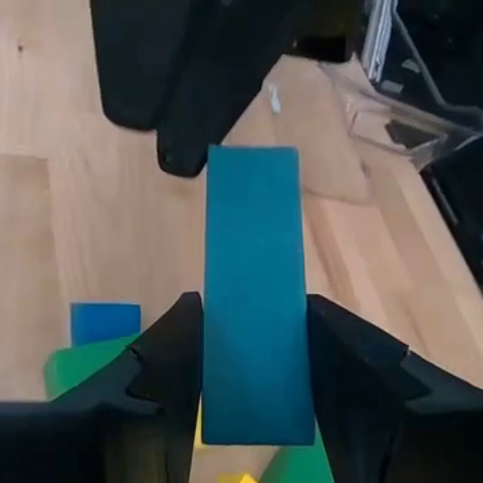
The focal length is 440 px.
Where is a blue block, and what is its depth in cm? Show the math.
Pixel: (258, 408)
Opposite edges: (258, 148), (258, 443)
Size in pixels = 443 - 148 = 295 px
Physical size ≈ 6.6 cm
Depth = focal length · physical size / size in pixels = 440 · 6.6 / 295 = 9.8 cm
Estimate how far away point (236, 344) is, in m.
0.09
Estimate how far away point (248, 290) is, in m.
0.10
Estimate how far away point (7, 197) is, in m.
0.24
